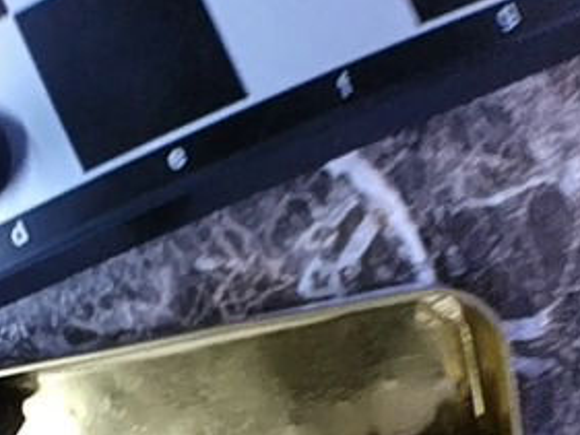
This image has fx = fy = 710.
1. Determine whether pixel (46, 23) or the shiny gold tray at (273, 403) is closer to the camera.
Going with pixel (46, 23).
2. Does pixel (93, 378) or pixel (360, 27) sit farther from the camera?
pixel (93, 378)
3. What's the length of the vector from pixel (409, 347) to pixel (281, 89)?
They're about 2 inches apart.
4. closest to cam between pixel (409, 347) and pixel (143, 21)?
I'd say pixel (143, 21).
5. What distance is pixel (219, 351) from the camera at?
The camera is 6 inches from pixel (219, 351).
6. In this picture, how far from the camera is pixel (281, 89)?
Maybe 5 inches.
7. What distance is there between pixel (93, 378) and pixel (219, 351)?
Approximately 1 inch.
